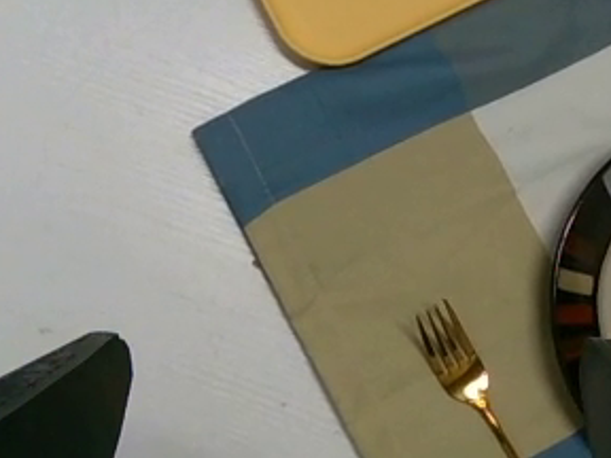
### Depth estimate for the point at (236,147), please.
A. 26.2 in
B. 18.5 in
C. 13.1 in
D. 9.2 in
B

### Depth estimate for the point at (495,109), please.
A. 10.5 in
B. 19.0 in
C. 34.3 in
B

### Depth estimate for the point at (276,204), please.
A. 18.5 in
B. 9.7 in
A

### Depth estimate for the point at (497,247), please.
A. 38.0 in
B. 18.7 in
B

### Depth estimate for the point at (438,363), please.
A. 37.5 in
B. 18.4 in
B

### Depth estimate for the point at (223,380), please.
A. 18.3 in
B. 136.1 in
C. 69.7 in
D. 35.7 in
A

